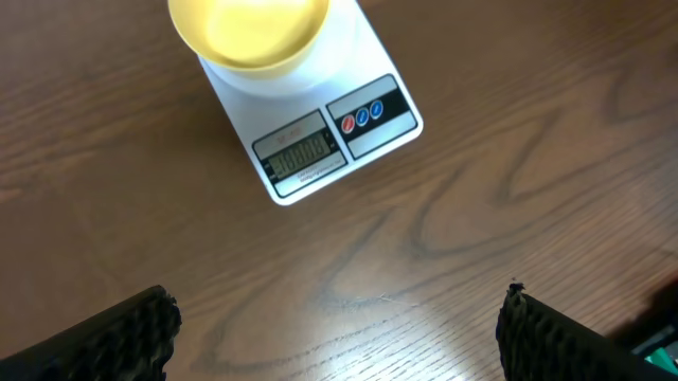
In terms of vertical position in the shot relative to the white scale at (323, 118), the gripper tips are further down.
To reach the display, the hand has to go left.
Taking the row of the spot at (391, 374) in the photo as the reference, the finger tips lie above it.
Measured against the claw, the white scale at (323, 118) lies left.
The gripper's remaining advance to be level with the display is 21.5 centimetres.
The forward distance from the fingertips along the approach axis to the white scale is 22.8 centimetres.
